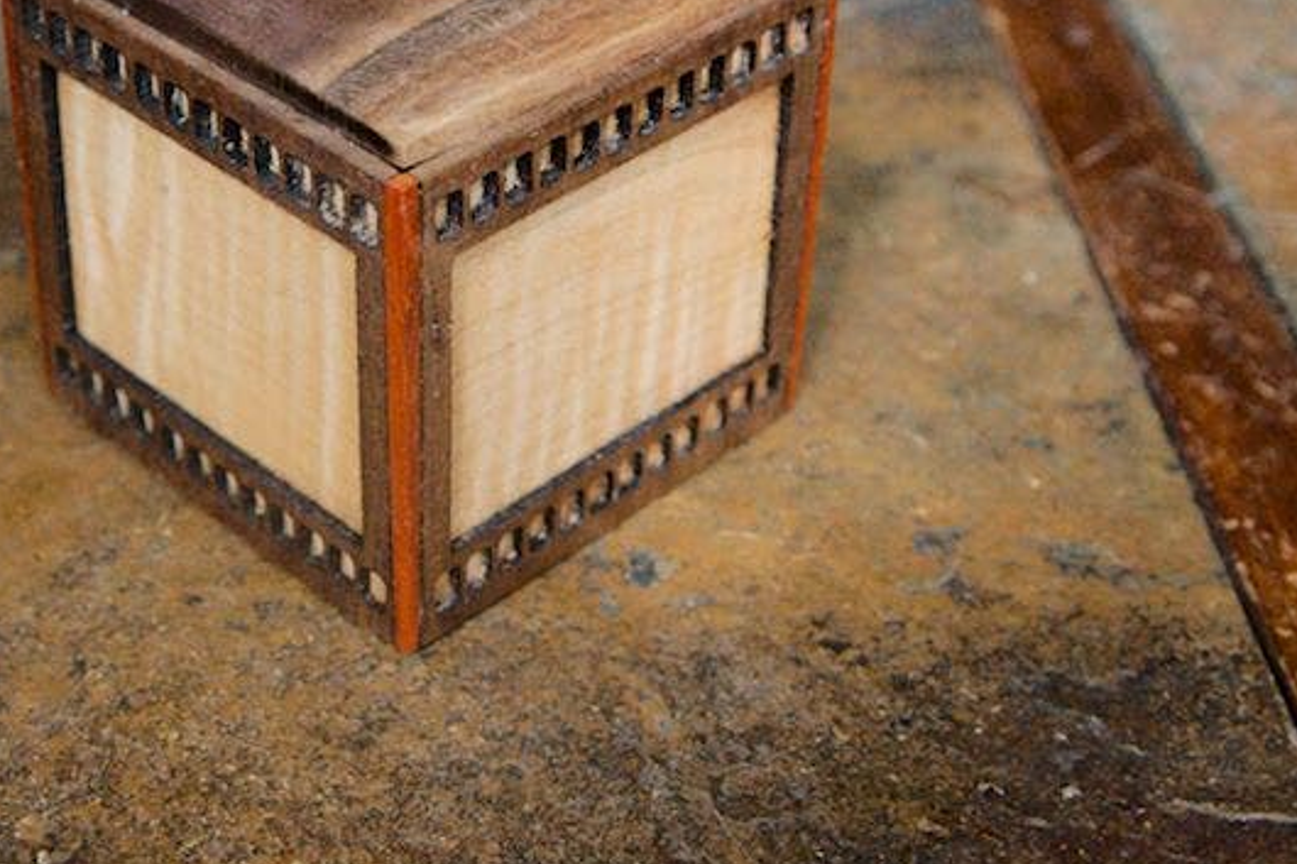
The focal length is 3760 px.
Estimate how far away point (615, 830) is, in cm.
62.7
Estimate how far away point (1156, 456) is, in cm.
71.4
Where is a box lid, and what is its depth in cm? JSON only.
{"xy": [424, 30], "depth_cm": 63.3}
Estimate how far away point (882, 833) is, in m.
0.628
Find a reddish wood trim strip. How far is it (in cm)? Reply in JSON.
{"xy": [1249, 409], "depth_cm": 72.7}
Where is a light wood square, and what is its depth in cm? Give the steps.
Position in the image: (613, 307)
Endpoints: (456, 532), (779, 91)
Size in pixels = sqrt((779 - 456)^2 + (532 - 91)^2) = 547 px
Real size ≈ 9.6 cm
Distance from the camera = focal length * real size / size in pixels = 3760 * 9.6 / 547 = 66.0 cm
